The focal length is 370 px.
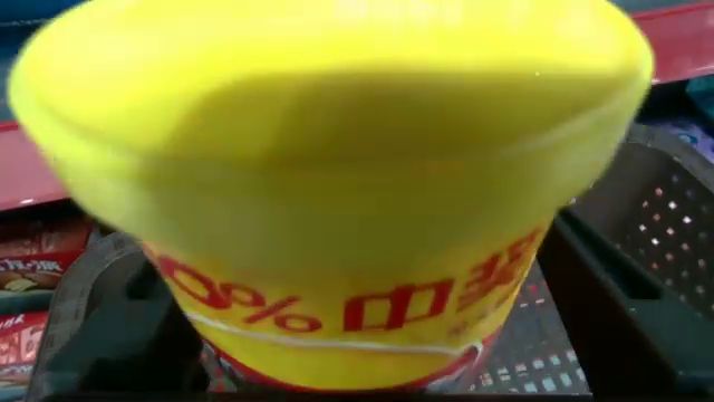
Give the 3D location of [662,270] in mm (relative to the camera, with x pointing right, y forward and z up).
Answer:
(196, 231, -45)

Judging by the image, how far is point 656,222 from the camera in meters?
0.231

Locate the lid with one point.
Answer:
(335, 168)

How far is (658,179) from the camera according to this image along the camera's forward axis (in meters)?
0.229

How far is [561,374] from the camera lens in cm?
23.0

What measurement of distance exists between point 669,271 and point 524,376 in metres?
0.113

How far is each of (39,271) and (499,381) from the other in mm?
573

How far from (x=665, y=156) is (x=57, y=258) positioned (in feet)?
2.091

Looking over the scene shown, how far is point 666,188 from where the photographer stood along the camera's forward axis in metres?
0.225

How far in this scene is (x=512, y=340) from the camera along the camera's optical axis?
245 mm

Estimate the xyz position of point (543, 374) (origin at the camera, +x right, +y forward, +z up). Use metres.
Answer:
(0.120, 0.231, -0.112)

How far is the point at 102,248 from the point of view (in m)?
0.197

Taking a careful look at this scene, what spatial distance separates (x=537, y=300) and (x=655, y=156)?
0.393 feet

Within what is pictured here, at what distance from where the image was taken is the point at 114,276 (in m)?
0.195

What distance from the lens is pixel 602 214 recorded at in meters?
0.261
